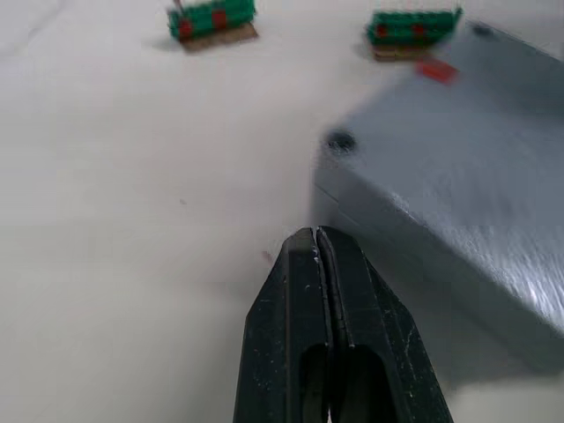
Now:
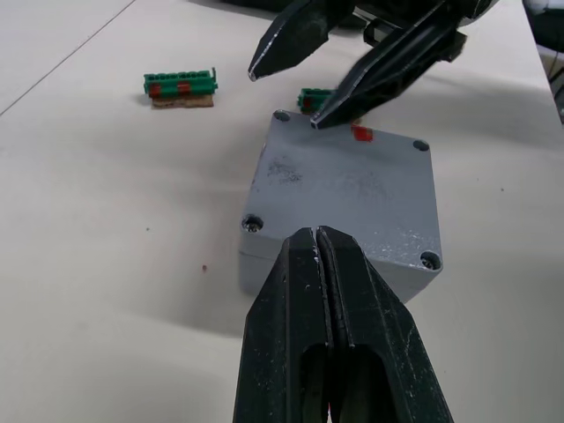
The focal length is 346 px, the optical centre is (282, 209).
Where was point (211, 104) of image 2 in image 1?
[256, 35]
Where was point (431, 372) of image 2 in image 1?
on the gripper
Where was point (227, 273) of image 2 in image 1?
hidden
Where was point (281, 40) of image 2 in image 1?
out of view
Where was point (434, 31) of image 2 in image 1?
out of view
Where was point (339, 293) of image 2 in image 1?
on the gripper
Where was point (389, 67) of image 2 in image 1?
out of view
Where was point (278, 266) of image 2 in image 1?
on the gripper
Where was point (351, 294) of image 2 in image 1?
on the gripper
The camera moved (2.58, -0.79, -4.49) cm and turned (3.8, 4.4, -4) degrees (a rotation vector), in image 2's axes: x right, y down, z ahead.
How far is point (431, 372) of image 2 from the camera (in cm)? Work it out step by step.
Match in image 1: it moves with the camera, so can't triangulate
Estimated depth ≈ 5.5 cm
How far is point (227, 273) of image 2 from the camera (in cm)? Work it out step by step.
Match in image 1: hidden, so can't triangulate
Estimated depth ≈ 15.3 cm
